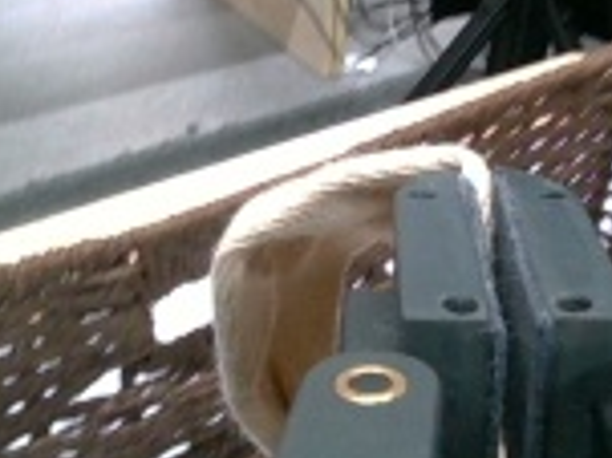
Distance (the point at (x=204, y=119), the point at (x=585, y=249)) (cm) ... 167.9
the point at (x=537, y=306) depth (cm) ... 8.1
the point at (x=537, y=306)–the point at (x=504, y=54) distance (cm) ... 160.8
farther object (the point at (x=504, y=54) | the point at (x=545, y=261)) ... point at (x=504, y=54)
